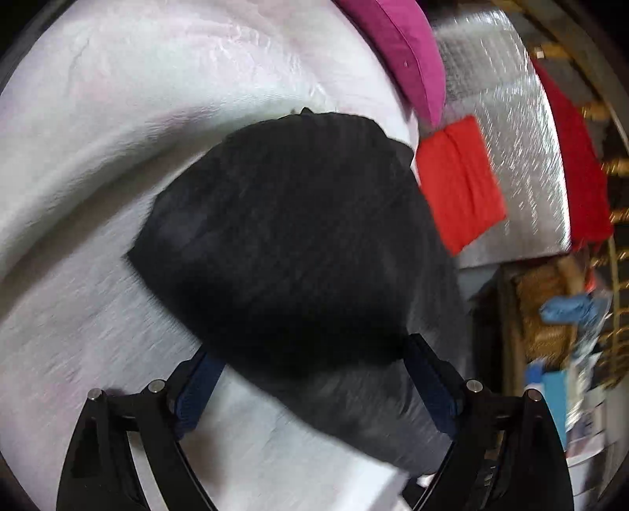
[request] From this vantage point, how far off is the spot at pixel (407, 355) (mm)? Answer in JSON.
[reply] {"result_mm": 106}
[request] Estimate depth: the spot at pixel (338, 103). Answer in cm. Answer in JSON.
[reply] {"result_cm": 30.5}
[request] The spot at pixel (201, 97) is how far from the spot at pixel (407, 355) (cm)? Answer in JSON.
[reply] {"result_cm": 19.6}
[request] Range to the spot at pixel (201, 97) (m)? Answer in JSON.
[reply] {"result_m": 0.116}
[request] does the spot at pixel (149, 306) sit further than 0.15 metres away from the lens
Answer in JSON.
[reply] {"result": false}
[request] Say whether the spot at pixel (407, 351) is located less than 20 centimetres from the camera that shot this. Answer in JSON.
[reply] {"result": true}
